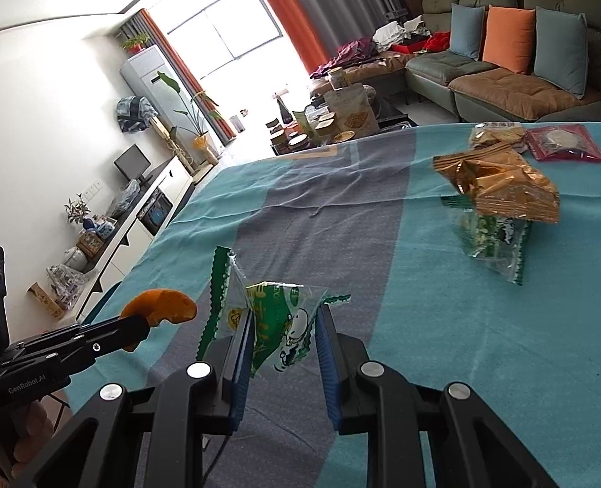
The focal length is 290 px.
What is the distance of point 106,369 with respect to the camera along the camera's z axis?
224mm

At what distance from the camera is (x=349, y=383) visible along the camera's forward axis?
74mm

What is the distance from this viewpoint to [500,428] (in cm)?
4.8

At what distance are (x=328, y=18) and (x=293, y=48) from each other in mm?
563

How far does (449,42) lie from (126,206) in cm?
275.9

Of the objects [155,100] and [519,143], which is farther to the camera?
[155,100]

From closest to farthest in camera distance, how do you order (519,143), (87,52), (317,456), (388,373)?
(388,373)
(317,456)
(519,143)
(87,52)

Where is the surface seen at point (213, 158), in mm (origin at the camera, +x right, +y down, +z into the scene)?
(-982, -976, 3092)

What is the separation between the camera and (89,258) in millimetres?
1623

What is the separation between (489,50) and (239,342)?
71.71 inches

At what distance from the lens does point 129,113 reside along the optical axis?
96.84 inches

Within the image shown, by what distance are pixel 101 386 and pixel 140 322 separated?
0.129 metres

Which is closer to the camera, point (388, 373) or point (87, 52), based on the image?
point (388, 373)

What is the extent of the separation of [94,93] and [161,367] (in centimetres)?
321.3

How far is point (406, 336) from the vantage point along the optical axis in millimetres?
142

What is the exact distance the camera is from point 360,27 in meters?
2.549

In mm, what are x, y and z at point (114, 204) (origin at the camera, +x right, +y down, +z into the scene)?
(-1572, -338, 2085)

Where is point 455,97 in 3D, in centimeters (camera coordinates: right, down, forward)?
(82.5, -76.4, 123.0)

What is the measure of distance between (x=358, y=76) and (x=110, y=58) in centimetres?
288.2

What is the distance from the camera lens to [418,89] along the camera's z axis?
1708 mm

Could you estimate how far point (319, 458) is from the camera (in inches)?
4.49

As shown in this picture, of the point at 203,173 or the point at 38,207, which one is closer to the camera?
the point at 38,207

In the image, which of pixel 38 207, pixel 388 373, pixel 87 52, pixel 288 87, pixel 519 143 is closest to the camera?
pixel 388 373
